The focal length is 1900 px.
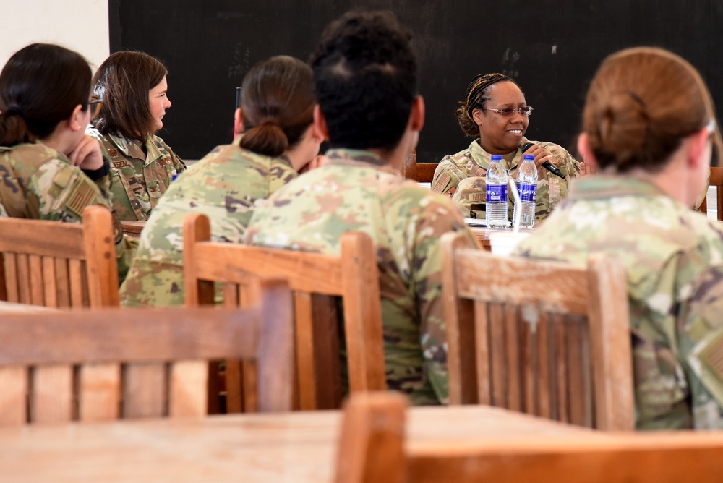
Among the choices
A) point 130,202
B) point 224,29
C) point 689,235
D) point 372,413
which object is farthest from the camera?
point 224,29

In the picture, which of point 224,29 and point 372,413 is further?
point 224,29

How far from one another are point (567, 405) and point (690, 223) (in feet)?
1.07

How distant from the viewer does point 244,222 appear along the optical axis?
413cm

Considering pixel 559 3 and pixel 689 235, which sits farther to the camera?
pixel 559 3

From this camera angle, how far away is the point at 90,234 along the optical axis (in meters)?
3.40

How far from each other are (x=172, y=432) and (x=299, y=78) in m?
2.65

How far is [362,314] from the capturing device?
251 centimetres

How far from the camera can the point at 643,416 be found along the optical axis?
7.75 feet

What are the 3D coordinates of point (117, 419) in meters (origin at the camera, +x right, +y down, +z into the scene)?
(-0.24, 0.18, 1.90)

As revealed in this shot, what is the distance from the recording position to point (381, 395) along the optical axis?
0.91 metres

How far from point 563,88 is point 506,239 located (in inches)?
334

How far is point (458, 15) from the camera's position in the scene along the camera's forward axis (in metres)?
12.6

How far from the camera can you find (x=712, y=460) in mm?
1049

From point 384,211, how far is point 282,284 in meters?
1.21

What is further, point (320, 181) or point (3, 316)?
point (320, 181)

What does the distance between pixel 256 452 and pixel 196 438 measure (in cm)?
9

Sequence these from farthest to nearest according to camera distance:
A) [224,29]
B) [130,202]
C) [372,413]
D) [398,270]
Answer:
1. [224,29]
2. [130,202]
3. [398,270]
4. [372,413]

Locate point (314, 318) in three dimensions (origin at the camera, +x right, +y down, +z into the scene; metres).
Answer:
(-0.07, 0.11, 2.64)

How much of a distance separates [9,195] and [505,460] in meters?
3.84

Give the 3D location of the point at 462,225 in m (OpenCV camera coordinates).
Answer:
(0.16, -0.02, 2.95)

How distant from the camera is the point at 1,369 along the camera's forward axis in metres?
1.83

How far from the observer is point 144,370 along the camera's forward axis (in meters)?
1.87
